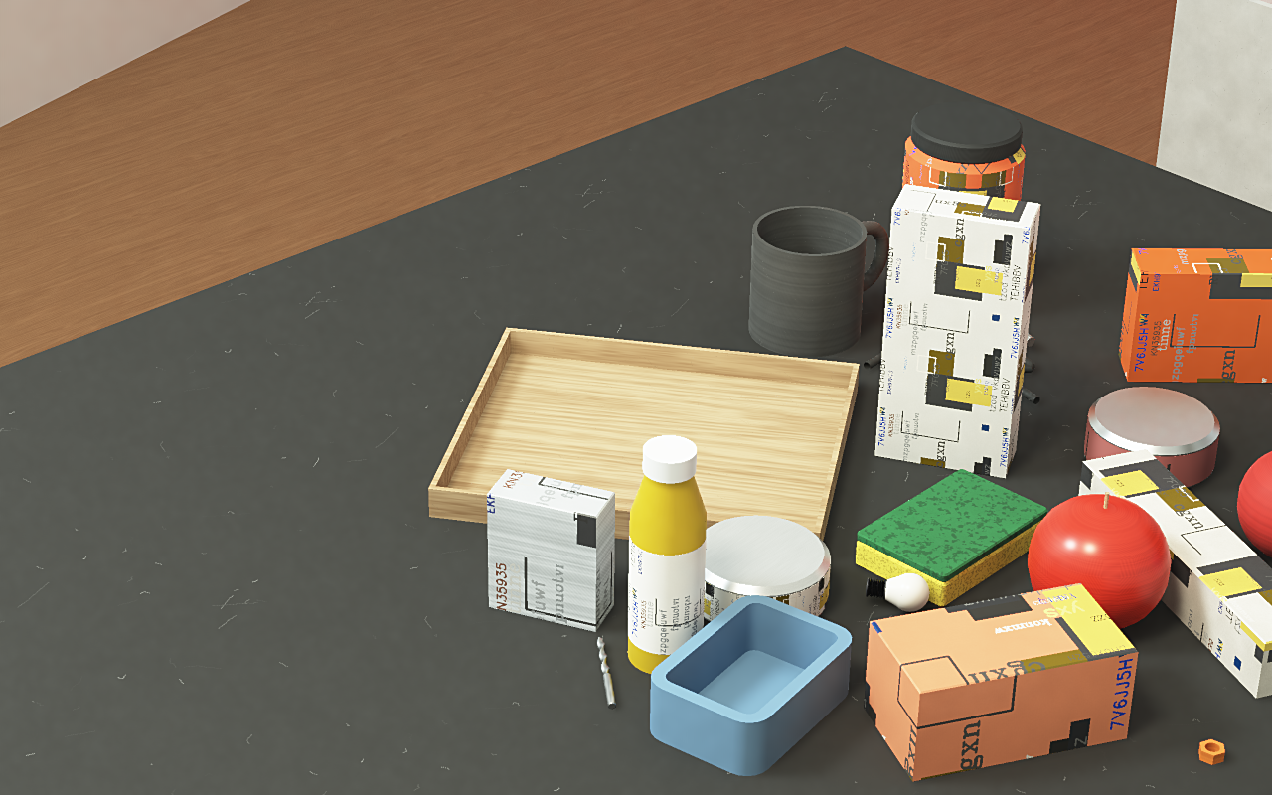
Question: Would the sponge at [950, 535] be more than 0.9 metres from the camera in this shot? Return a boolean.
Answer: True

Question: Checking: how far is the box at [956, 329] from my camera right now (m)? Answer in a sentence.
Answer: From the viewpoint of this photo, the box at [956, 329] is 1.66 metres away.

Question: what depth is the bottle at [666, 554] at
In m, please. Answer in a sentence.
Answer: Looking through the camera, the bottle at [666, 554] is about 1.47 metres away.

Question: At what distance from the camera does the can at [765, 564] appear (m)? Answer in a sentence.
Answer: The depth of the can at [765, 564] is 1.55 metres.

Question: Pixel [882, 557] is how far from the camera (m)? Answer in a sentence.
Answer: In camera coordinates, pixel [882, 557] has a depth of 1.59 metres.

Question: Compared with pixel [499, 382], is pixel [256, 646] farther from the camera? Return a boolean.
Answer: False

